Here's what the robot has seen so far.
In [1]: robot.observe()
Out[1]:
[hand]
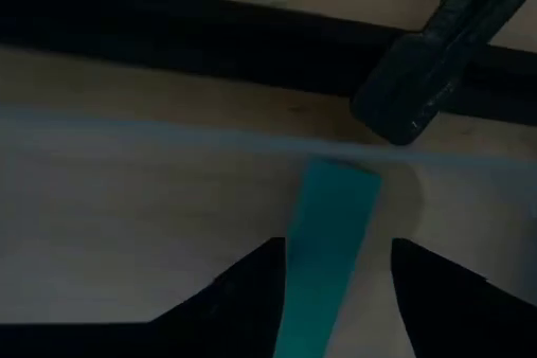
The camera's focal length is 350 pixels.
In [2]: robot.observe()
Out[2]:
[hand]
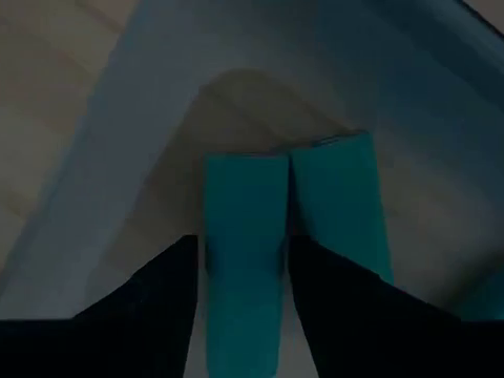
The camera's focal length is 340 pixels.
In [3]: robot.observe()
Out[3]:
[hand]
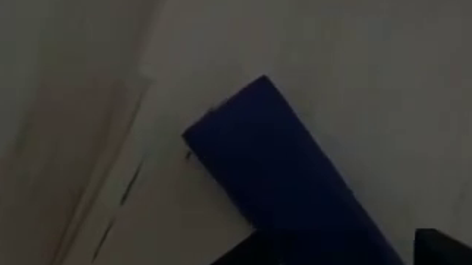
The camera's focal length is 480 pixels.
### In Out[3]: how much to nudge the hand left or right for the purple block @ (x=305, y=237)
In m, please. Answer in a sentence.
To line the gripper up with the purple block @ (x=305, y=237), it needs to move 0.010 meters to the left.

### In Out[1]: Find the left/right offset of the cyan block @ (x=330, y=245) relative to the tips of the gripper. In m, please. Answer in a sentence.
The TCP must translate sideways to align with the cyan block @ (x=330, y=245), by 0.002 meters to the left.

